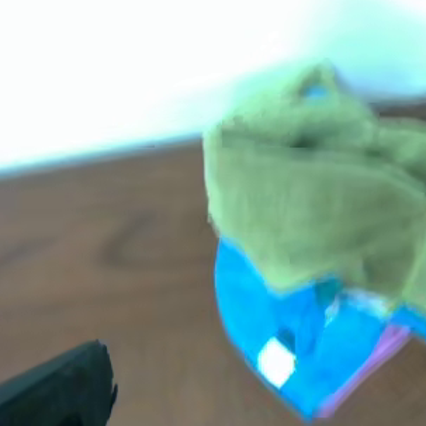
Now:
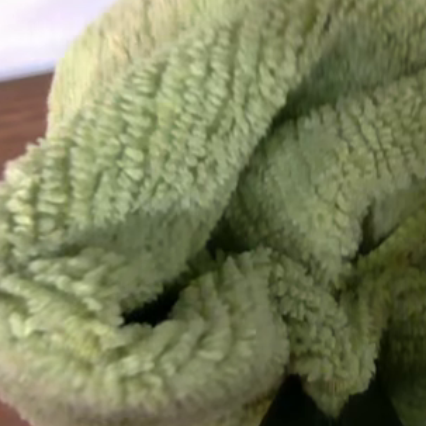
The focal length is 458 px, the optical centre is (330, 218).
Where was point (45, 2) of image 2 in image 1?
[172, 109]
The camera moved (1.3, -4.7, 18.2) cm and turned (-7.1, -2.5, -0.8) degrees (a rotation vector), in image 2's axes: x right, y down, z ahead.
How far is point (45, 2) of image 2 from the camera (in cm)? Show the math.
In image 1: (172, 109)
Lens distortion: small
Corrected for the turn = (172, 109) rotated by (7.1, 2.5, 0.8) degrees = (190, 47)
Parallax in x = 190 - 45 = 145 px
Pixels from centre = 190 - 330 = -140 px
Depth = (focal length * move right - pixels from centre * move ahead) / parallax = (458 * 1.3 - (-140) * 18.2) / 145 = (595.4 - (-2548)) / 145 = 3143.4 / 145 = 21.7 cm
